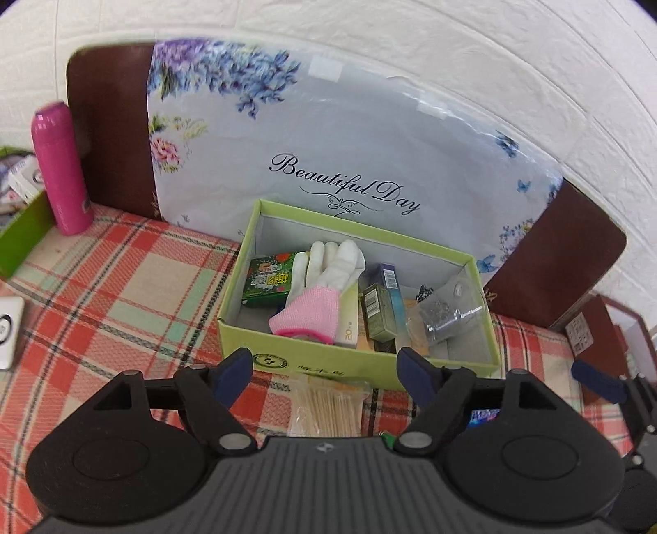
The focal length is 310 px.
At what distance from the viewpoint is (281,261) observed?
35.0 cm

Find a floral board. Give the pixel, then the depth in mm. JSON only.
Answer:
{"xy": [349, 144], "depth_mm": 287}

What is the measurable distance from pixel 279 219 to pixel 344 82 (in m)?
0.168

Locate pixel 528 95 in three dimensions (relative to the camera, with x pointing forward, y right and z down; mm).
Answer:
(225, 216, -193)

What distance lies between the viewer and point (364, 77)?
0.238m

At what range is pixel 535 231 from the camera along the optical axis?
32.5 centimetres

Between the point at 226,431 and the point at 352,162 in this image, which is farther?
the point at 352,162

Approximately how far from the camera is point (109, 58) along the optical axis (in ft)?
0.719

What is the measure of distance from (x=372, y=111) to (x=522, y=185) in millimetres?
189

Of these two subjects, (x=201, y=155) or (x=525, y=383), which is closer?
(x=525, y=383)

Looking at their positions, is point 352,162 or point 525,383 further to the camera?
point 352,162

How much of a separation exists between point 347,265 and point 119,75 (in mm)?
355

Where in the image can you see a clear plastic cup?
(452, 316)

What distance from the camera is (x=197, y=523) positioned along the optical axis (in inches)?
1.40

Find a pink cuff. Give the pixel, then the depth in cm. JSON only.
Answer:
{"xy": [311, 314], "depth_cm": 26.9}

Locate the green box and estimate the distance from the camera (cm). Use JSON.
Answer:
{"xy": [329, 364], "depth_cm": 27.0}

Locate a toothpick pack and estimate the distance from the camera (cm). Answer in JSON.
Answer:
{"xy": [325, 407], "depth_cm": 26.7}

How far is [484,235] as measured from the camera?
0.343m

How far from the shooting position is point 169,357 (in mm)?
282

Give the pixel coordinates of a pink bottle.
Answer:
[62,173]

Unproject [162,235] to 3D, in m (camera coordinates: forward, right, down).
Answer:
(0.378, -0.223, -0.059)

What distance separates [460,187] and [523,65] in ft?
0.533

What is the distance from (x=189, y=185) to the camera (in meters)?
0.346
